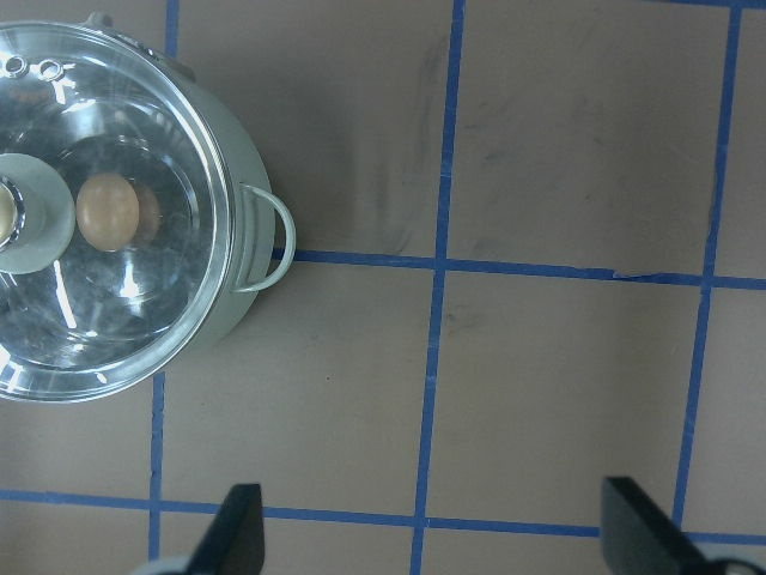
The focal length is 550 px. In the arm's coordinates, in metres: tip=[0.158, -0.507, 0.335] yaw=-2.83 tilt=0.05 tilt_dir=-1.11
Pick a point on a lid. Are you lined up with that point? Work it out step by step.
Lid: pixel (115, 216)
Going straight down, the gripper lands at: (403, 337)
Gap right in the picture ≈ -0.210 m
Gap up in the picture ≈ 0.103 m
Picture right, in the arm's axes = (cos(yaw), sin(yaw)) = (cos(-2.83), sin(-2.83)) = (-0.952, -0.307)
Picture up, in the arm's axes = (-sin(yaw), cos(yaw)) = (0.307, -0.952)
Move = gap right * picture right + gap up * picture up = -0.210 * (-0.952, -0.307) + 0.103 * (0.307, -0.952) = (0.232, -0.034) m
Target = tip + move = (0.158, -0.507) + (0.232, -0.034) = (0.390, -0.541) m
Distance to move = sqrt(0.232^2 + (-0.034)^2) = 0.234 m
Lined up (within 0.02 m)? 0.234 >= 0.02, so no
